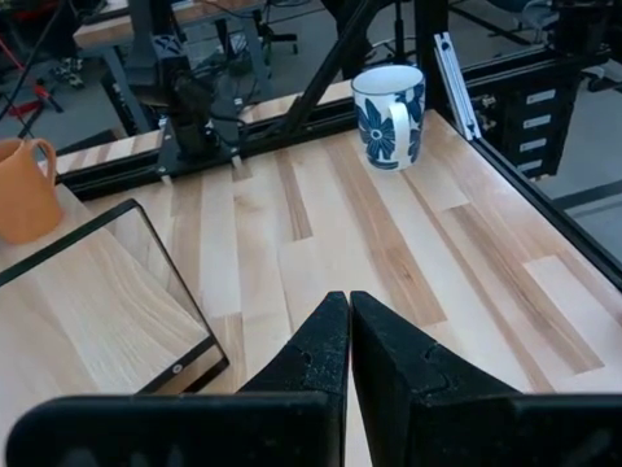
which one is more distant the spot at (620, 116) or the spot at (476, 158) the spot at (620, 116)
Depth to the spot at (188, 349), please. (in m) 0.327 m
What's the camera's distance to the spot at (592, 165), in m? 1.629 m
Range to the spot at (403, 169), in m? 0.530 m
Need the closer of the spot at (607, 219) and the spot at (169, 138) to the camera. the spot at (169, 138)
